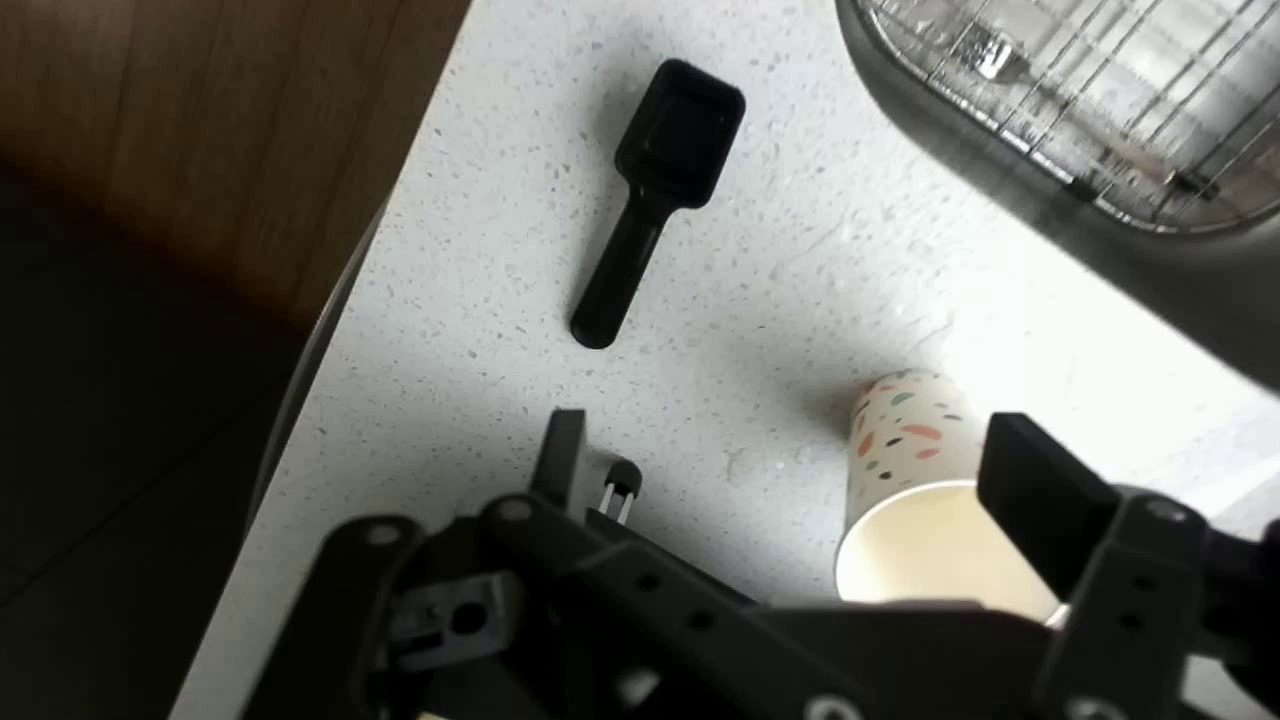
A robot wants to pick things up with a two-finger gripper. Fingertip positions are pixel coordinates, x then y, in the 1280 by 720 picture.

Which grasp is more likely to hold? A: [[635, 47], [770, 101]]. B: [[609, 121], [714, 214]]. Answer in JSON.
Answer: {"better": "B", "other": "off_balance"}

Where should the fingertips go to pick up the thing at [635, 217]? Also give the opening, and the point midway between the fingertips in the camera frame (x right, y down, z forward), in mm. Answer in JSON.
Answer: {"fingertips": [[600, 204], [685, 237]], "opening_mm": 43, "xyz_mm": [-1, -67, 345]}

